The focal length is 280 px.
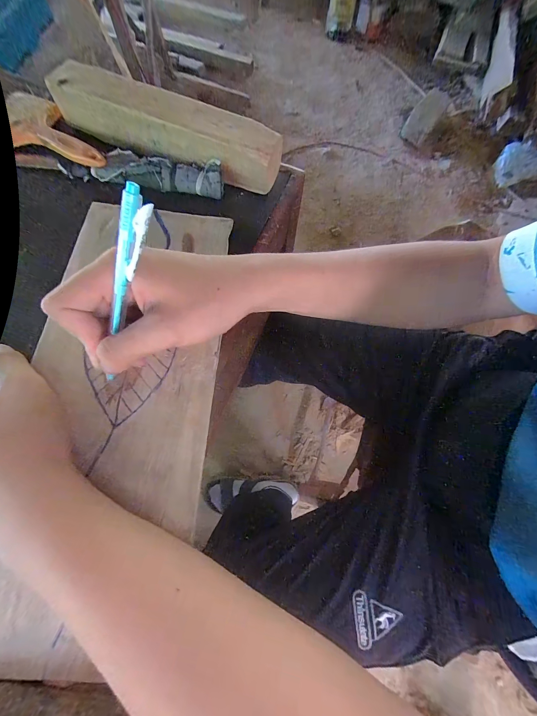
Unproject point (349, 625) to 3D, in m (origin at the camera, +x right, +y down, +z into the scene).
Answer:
(0.088, 0.292, 0.304)

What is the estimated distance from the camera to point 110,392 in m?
0.210

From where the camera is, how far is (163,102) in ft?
0.903

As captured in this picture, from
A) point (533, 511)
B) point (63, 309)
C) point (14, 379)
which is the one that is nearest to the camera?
point (63, 309)

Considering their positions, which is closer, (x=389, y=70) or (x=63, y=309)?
(x=63, y=309)

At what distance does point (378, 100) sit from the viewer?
1.381 m

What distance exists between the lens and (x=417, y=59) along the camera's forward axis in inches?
57.19

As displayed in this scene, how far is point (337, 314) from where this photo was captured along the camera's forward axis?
0.253 meters

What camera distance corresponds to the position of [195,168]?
289 mm

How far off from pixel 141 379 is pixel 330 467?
0.801 m

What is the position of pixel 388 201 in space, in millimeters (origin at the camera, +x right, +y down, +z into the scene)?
(534, -697, 1238)

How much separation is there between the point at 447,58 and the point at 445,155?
381mm

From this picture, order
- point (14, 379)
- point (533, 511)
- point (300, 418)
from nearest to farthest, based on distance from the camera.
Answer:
1. point (14, 379)
2. point (533, 511)
3. point (300, 418)

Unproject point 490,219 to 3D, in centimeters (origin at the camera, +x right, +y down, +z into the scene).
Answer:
(102.6, -64.1, 128.8)

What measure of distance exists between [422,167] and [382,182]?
233mm

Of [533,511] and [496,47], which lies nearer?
[533,511]

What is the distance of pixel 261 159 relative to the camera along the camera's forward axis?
0.272 metres

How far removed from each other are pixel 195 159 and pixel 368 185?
51.00 inches

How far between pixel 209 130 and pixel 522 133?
173.0 centimetres

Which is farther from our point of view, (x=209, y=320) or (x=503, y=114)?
(x=503, y=114)

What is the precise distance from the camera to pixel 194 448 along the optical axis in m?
0.201

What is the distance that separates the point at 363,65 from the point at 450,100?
498mm

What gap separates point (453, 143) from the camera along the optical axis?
4.492 ft
